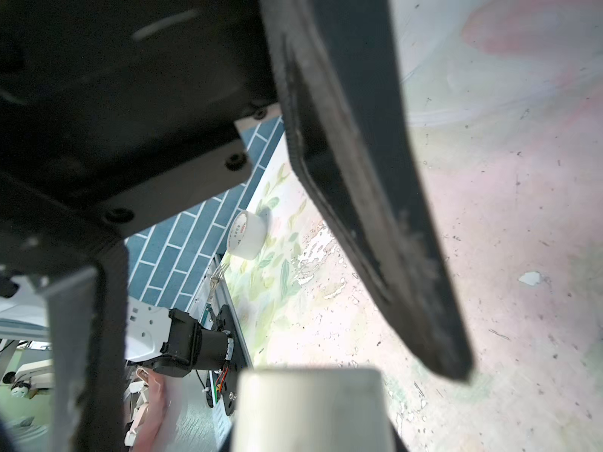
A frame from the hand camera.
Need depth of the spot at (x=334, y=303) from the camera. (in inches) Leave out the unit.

12.5

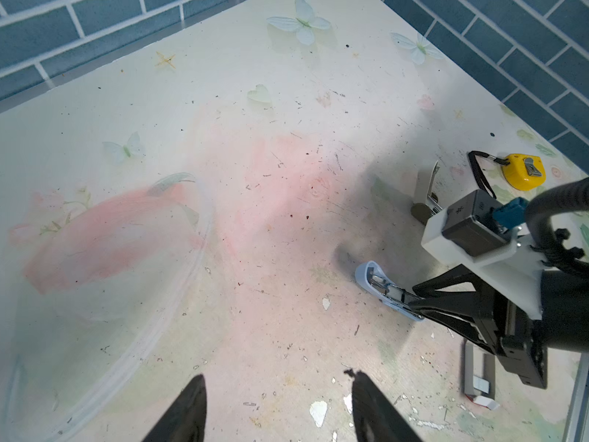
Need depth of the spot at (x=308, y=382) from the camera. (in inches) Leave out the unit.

9.6

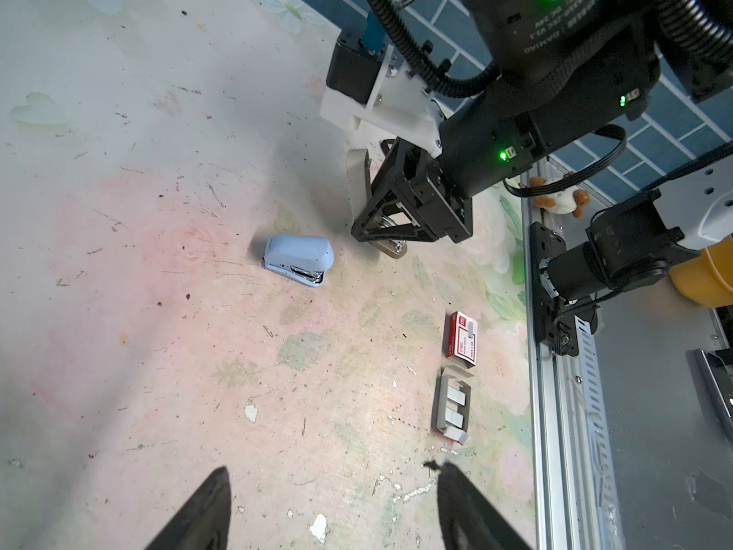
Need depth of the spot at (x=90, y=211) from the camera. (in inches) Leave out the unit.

8.9

